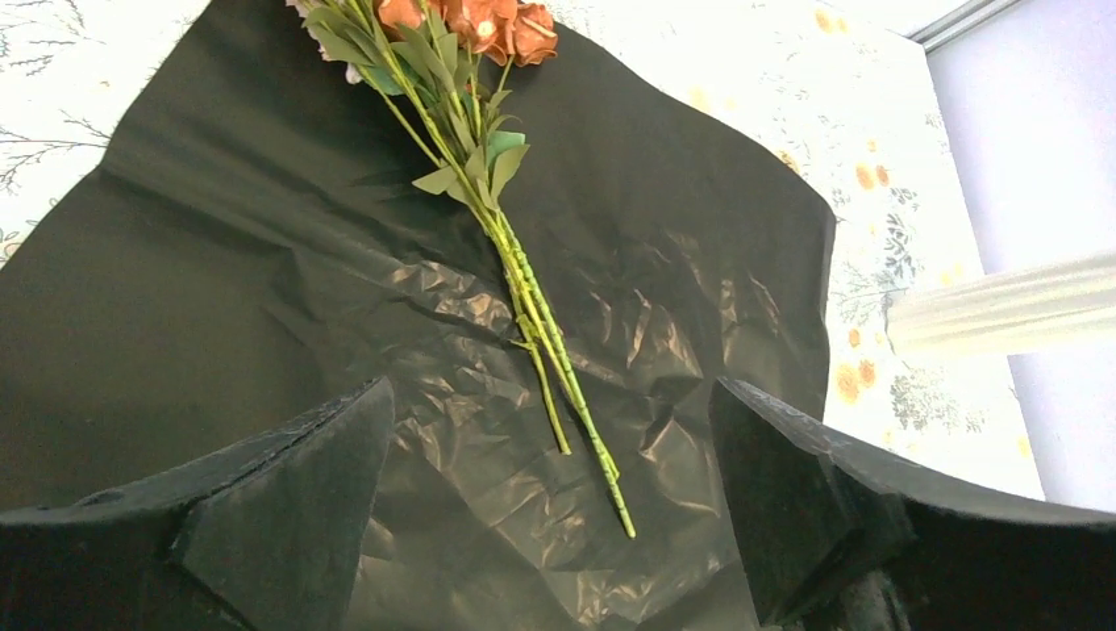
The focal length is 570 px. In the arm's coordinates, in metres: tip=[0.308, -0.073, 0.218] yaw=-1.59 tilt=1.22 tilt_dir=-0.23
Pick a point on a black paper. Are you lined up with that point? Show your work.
Black paper: at (245, 275)
Where the gripper would land if it went straight down: (375, 443)
Gap right in the picture ≈ -0.077 m
Gap up in the picture ≈ 0.085 m
Picture right, in the arm's axes = (cos(yaw), sin(yaw)) = (cos(-1.59), sin(-1.59)) = (-0.019, -1.000)
Picture up, in the arm's axes = (-sin(yaw), cos(yaw)) = (1.000, -0.019)
Move = gap right × picture right + gap up × picture up = -0.077 × (-0.019, -1.000) + 0.085 × (1.000, -0.019) = (0.086, 0.075) m
New position = tip + move = (0.308, -0.073) + (0.086, 0.075) = (0.394, 0.002) m
Distance to move = √(0.086² + 0.075²) = 0.114 m
Lined up (within 0.02 m)? 0.114 ≥ 0.02, so no
